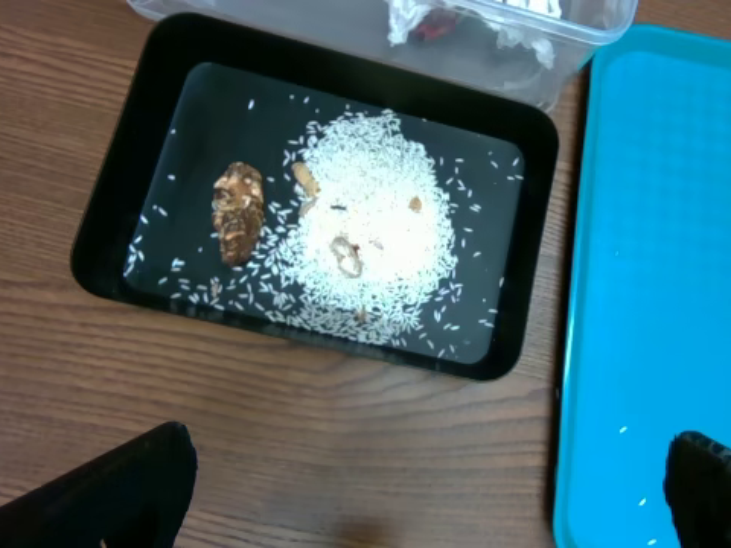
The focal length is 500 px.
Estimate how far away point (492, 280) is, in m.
0.348
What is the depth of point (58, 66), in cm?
33.3
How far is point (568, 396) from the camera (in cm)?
33.9
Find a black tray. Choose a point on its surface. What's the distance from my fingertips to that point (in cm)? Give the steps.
Where the fingertips would meet: pixel (428, 450), depth ≈ 9.5 cm
Black tray: pixel (220, 67), depth ≈ 34.3 cm
Ahead = object depth - fingertip depth = 34.3 - 9.5 = 24.8 cm
Right of the fingertips ≈ -14.8 cm
Down from the fingertips ≈ -17.9 cm
Total distance = sqrt(ahead^2 + right^2 + down^2) = sqrt(24.8^2 + (-14.8)^2 + (-17.9)^2) = 34.0 cm
